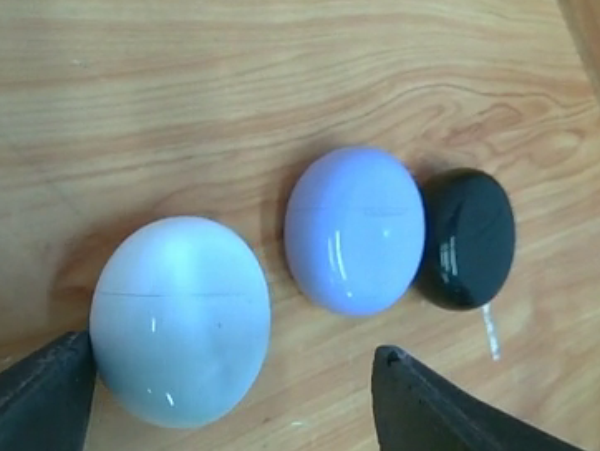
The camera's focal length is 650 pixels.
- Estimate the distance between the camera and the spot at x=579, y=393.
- 32.4 cm.
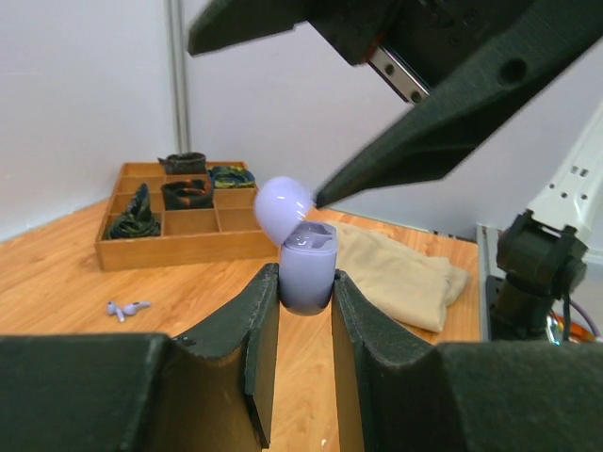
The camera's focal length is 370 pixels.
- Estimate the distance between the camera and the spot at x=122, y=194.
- 65.0 cm.
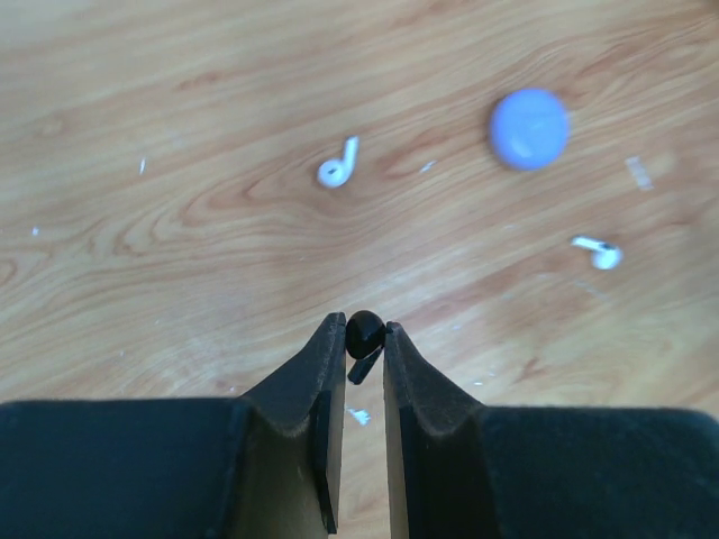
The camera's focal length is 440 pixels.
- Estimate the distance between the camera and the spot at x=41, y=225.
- 23.1 cm.
